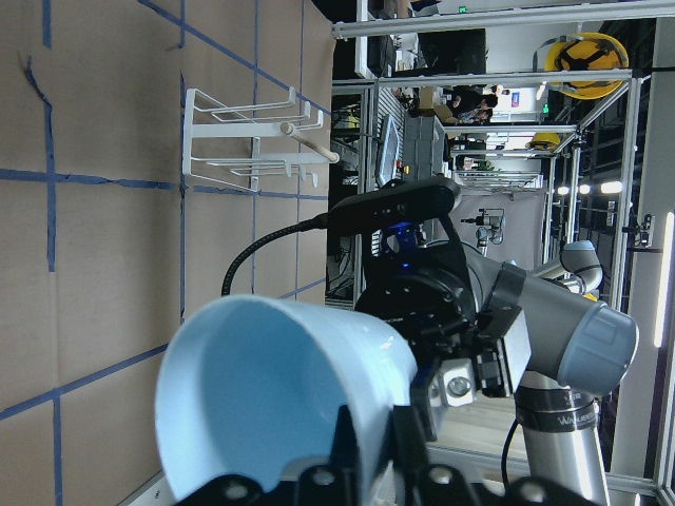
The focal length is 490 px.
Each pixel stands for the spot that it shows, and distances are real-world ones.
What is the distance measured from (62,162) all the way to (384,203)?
1.344ft

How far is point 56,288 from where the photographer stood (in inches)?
21.15

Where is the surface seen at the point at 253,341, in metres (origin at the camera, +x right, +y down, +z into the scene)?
(-0.034, 0.034, 0.186)

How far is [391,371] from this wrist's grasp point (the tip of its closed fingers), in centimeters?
2.2

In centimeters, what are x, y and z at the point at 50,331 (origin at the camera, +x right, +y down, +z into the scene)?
(-32.0, 8.7, 53.3)

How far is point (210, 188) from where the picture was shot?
81.9 cm

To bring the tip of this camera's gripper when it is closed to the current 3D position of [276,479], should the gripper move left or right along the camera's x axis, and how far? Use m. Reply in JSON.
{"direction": "left", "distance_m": 0.036}

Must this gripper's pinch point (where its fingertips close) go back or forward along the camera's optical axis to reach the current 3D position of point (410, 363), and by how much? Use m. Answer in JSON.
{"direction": "forward", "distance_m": 0.050}

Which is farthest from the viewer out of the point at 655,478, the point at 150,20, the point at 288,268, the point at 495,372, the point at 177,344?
the point at 655,478

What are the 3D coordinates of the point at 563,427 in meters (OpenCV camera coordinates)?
(0.221, 0.174, 0.485)

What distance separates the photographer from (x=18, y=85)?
0.478m

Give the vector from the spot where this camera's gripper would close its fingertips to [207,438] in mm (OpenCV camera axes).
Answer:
(-60, 8, 14)

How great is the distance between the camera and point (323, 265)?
140.5 centimetres

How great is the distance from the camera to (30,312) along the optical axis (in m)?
0.507

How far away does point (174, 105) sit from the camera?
0.715 meters

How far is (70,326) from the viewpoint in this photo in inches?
21.98

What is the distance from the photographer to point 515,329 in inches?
9.25

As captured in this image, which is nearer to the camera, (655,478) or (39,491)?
(39,491)

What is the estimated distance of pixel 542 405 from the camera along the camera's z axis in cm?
49.0

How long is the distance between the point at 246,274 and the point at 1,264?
0.507m

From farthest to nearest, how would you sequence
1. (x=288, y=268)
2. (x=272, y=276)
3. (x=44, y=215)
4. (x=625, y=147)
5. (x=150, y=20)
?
(x=625, y=147) > (x=288, y=268) > (x=272, y=276) > (x=150, y=20) > (x=44, y=215)

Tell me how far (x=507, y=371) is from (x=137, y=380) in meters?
0.600

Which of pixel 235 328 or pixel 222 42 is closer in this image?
pixel 235 328

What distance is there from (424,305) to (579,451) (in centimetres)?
32.1

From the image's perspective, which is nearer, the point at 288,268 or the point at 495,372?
the point at 495,372

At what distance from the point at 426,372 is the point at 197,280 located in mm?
653

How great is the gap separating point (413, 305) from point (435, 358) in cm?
6.5
